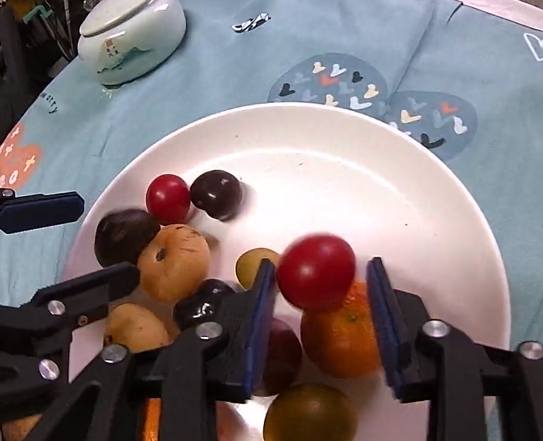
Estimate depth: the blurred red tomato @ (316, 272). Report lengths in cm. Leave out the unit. 11.4
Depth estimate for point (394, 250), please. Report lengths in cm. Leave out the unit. 17.2
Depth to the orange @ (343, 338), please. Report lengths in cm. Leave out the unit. 12.6
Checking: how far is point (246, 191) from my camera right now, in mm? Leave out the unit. 214
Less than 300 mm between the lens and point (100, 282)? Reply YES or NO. YES.
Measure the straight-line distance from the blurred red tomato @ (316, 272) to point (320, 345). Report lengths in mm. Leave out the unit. 39
